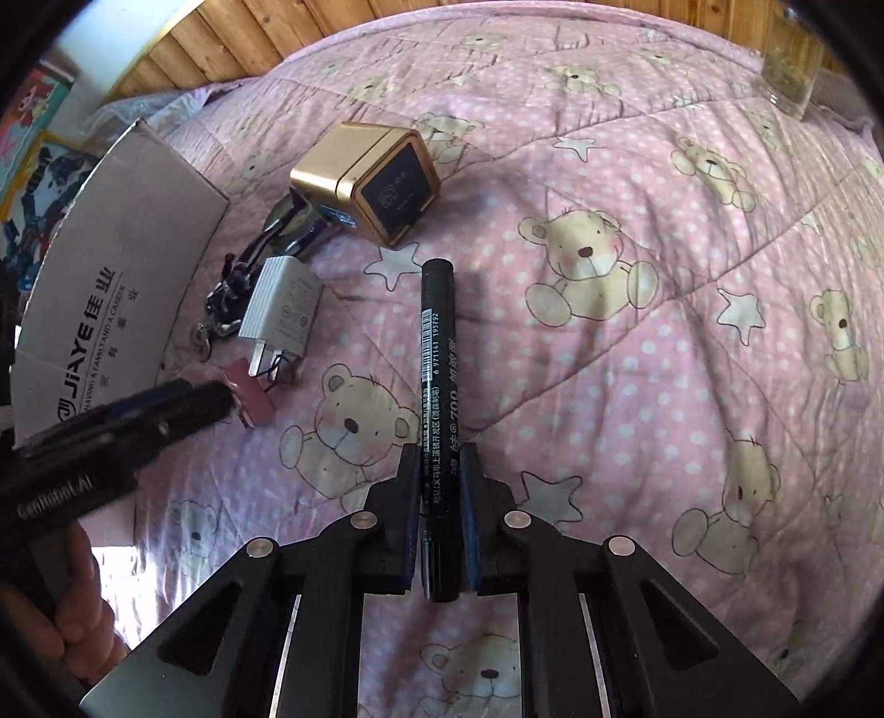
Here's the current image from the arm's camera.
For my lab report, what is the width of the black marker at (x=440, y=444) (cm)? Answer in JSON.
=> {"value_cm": 1.2}
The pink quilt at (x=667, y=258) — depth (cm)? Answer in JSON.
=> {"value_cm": 12.1}
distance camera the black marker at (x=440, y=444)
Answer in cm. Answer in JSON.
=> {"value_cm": 11.6}
